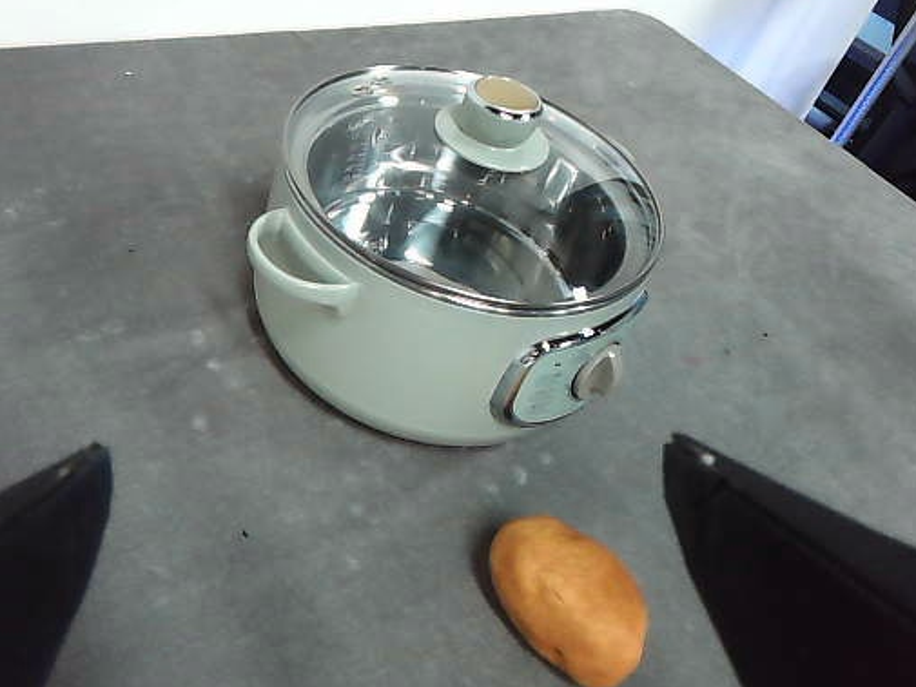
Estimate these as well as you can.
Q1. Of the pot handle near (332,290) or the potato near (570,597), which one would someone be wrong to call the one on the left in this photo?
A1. the potato

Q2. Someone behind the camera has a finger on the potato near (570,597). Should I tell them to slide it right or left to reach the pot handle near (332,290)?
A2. left

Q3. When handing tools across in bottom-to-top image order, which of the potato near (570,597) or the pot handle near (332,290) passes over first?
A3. the potato

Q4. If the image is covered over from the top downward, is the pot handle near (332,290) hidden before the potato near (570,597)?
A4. yes

